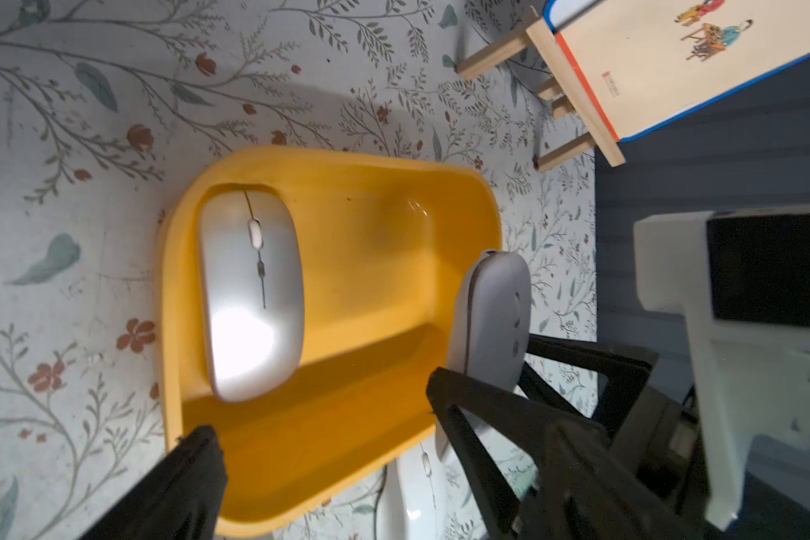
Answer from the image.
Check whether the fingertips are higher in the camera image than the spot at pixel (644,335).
No.
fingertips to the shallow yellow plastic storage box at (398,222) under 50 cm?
Yes.
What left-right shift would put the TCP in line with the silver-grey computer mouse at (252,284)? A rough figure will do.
7 cm left to line up with the silver-grey computer mouse at (252,284).
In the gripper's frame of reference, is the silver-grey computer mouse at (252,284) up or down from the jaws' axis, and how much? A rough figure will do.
The up/down move of the end effector in its own frame that lines it up with the silver-grey computer mouse at (252,284) is 3 cm down.
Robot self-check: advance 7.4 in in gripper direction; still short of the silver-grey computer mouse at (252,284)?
No.
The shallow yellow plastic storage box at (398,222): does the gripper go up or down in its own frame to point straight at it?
For pointing at the shallow yellow plastic storage box at (398,222), the required vertical shift in the end effector's frame is down.
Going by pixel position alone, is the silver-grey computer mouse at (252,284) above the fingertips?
Yes.
